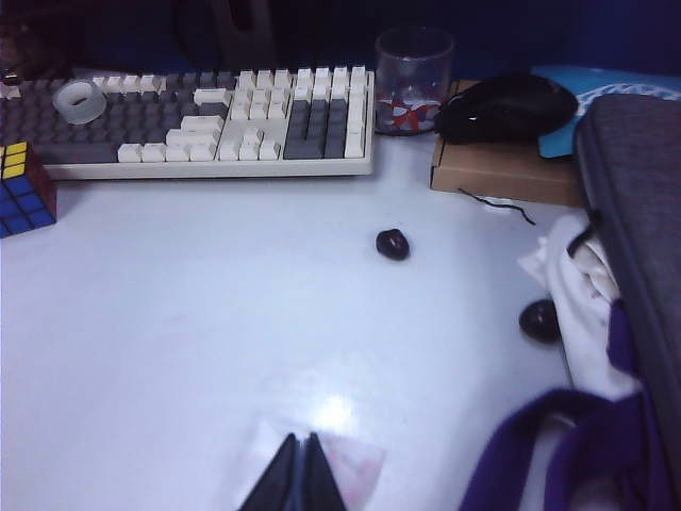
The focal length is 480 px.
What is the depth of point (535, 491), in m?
0.28
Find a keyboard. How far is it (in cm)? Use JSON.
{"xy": [249, 122], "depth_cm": 48.8}
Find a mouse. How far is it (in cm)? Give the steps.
Location: (509, 106)
Edges: (440, 110), (577, 105)
Apparent size = √((577 − 440)² + (110 − 105)²) = 137 px
Real size ≈ 11.8 cm
Distance = focal length × real size / apparent size = 480 × 11.8 / 137 = 41.3 cm
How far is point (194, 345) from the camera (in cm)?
35.5
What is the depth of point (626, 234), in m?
0.28
